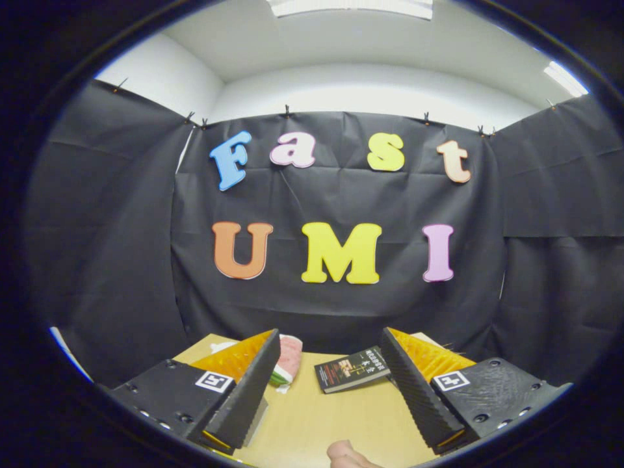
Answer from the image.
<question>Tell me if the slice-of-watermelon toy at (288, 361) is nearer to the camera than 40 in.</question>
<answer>yes</answer>
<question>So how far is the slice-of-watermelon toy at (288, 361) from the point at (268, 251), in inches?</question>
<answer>22.5 in</answer>
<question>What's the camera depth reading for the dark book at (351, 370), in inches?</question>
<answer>21.7 in</answer>
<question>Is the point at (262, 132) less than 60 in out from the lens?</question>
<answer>yes</answer>
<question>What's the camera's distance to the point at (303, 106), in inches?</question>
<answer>44.1 in</answer>
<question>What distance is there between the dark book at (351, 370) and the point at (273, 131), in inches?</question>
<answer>54.2 in</answer>
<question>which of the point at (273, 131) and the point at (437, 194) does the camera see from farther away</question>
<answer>the point at (273, 131)</answer>
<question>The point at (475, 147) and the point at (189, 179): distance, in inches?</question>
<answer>68.2 in</answer>
